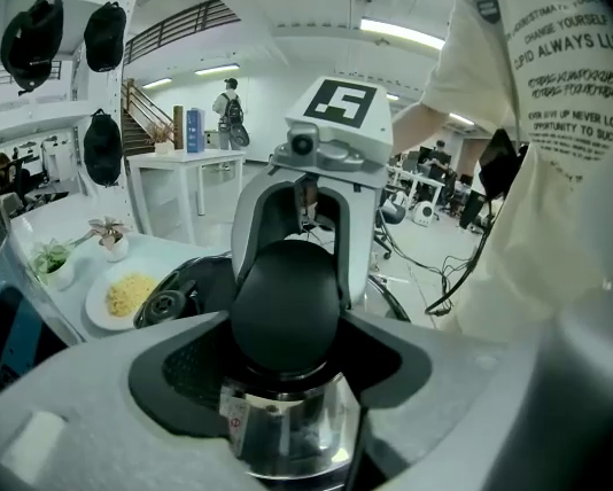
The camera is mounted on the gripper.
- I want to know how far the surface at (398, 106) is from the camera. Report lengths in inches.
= 155.1
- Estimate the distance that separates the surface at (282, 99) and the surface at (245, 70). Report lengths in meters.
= 1.232
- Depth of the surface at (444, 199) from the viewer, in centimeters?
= 392.2
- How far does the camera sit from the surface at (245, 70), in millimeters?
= 2696
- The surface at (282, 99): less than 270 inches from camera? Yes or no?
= yes
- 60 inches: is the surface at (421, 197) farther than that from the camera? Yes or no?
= yes
